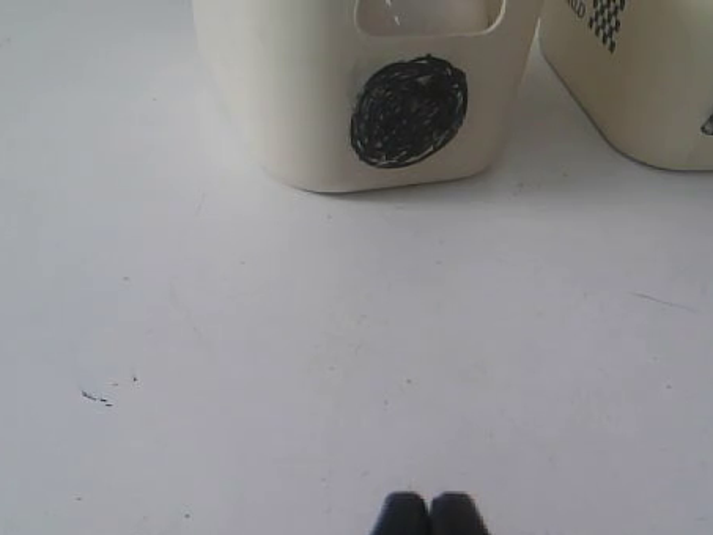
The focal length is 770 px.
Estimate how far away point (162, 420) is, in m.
0.326
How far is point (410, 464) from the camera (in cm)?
32.4
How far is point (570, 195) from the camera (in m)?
0.517
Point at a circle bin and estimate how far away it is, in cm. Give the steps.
Pixel: (345, 109)
Edges: (224, 95), (513, 95)
Size in the image = 513 − 224 = 289 px
Physical size ≈ 18.0 cm
Distance from the camera = focal length × physical size ÷ size in the image = 770 × 18.0 ÷ 289 = 48.0 cm
